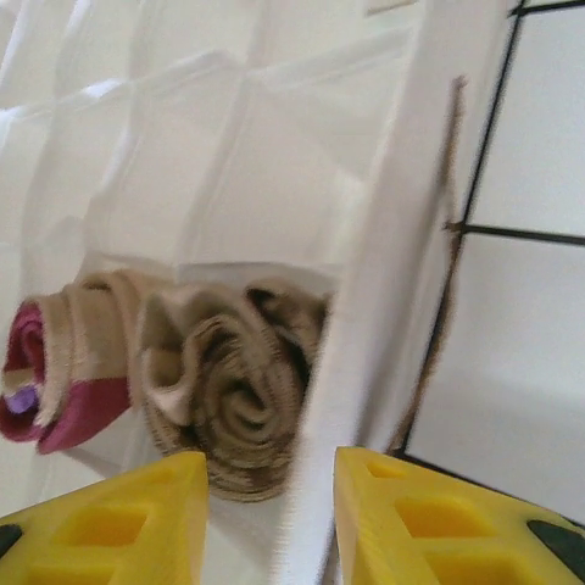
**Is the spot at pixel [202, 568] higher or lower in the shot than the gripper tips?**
lower

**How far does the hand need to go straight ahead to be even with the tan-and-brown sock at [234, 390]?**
0.052 meters

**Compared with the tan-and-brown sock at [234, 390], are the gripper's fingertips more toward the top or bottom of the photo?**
bottom

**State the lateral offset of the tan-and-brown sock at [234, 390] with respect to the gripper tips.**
0.009 meters left

